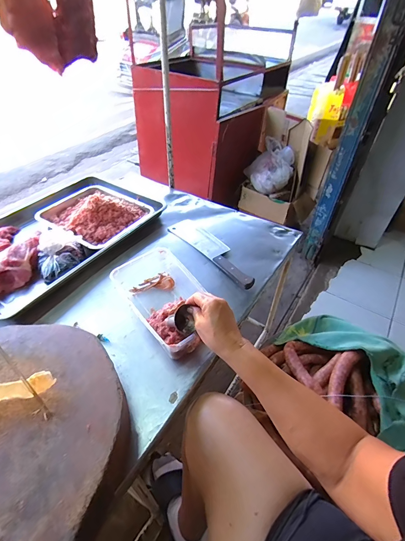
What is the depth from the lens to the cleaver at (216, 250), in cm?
83.4
